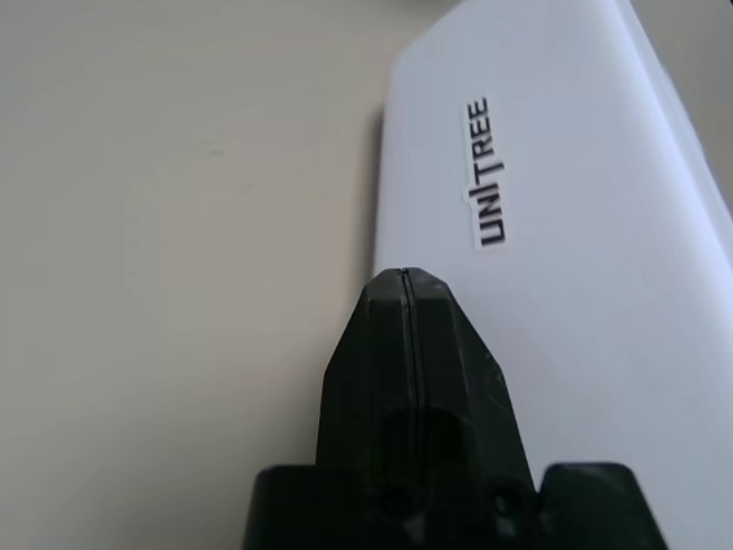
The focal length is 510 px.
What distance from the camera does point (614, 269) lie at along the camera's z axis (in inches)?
4.12

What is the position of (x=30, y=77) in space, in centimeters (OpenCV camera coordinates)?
(-15.1, -8.9, 22.6)

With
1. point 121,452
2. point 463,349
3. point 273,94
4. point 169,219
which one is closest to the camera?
point 463,349

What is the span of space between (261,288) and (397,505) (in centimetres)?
11.8

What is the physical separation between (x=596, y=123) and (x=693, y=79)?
18.1cm

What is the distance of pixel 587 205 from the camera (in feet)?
0.377

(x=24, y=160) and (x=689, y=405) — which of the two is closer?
(x=689, y=405)

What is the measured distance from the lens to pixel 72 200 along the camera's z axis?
0.185 metres

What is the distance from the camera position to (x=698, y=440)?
0.276ft

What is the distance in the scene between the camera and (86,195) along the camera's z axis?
186 mm

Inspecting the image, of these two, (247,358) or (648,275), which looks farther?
(247,358)

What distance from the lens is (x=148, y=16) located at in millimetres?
260

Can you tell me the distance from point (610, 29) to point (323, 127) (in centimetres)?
12.0

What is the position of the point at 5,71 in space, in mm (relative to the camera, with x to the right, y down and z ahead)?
(-164, -92, 228)

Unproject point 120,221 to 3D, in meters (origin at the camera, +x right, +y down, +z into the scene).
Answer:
(-0.088, -0.019, 0.181)

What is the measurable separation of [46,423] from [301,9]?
231 millimetres

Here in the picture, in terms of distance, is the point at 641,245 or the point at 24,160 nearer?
the point at 641,245

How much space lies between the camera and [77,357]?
0.501ft

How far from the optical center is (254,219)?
0.186 meters

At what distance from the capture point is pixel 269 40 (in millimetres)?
252

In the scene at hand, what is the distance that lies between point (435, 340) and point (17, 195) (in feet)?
0.572

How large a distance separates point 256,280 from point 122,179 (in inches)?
2.75

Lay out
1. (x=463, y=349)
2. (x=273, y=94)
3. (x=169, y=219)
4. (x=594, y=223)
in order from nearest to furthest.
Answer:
(x=463, y=349) → (x=594, y=223) → (x=169, y=219) → (x=273, y=94)
